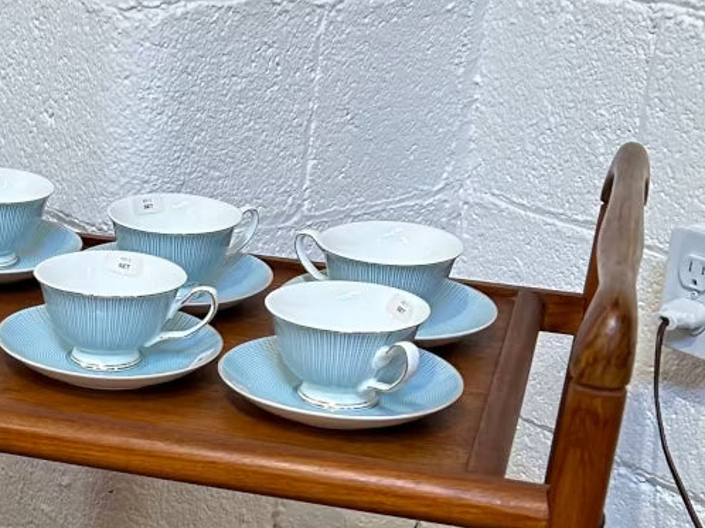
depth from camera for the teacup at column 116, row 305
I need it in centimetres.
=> Looks like 160.0 centimetres.
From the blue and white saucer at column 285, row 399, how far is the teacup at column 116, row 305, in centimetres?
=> I'd say 13.2 centimetres.
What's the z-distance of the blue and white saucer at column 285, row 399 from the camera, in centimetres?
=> The blue and white saucer at column 285, row 399 sits about 158.5 centimetres away.
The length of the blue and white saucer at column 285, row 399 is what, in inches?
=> Around 6.4 inches, longest side.
